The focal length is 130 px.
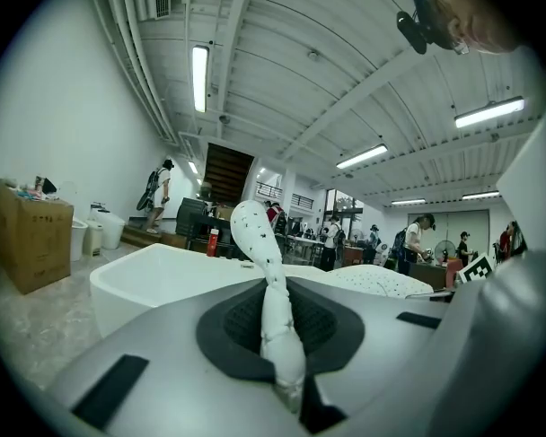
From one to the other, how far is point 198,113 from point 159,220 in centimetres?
339.1

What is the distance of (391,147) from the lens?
197.7cm

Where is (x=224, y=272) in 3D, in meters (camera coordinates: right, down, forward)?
(-0.301, 0.341, 0.798)

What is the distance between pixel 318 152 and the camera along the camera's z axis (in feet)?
9.089

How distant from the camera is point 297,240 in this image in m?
3.288

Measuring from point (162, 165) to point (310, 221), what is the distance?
196.12 inches

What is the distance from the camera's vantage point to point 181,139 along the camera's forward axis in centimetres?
265.7

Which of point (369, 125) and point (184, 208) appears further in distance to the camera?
point (184, 208)

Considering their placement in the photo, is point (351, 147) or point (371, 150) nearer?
point (371, 150)

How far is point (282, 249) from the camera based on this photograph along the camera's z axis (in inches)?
94.73

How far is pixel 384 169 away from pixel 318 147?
1.816 metres

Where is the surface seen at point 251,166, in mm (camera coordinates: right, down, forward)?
(-609, -1504, 3723)

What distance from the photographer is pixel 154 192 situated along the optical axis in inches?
87.19

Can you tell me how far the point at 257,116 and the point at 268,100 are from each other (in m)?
0.467

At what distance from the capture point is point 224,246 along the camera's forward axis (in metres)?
2.521

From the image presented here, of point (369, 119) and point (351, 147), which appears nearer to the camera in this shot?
point (369, 119)

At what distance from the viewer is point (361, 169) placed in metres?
3.077
